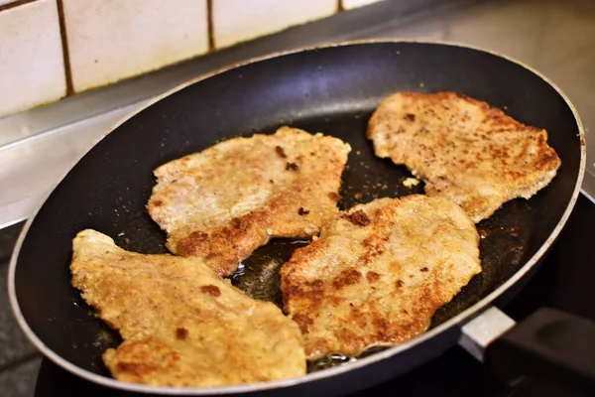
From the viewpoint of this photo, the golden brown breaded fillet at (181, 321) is 52.1 centimetres away.
